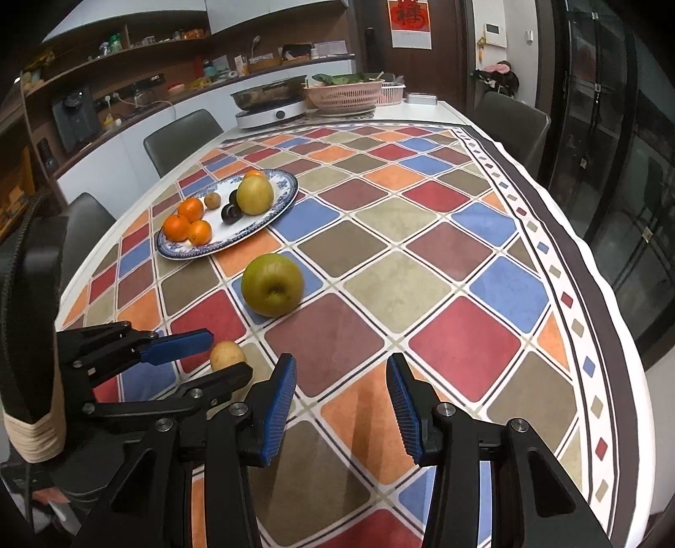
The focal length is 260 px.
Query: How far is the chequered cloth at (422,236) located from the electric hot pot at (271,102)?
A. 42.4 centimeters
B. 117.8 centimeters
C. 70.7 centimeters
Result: C.
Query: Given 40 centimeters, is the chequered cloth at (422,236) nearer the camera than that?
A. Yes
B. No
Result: A.
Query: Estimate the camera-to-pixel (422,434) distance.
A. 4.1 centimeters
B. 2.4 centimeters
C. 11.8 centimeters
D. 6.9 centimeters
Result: D.
